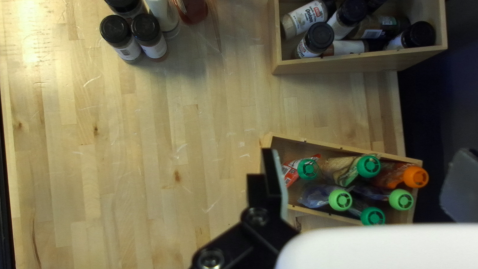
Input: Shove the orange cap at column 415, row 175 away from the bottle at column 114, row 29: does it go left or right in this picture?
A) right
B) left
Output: A
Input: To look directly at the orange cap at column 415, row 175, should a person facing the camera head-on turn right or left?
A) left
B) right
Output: A
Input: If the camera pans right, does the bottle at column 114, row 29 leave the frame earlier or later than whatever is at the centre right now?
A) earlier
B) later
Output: A
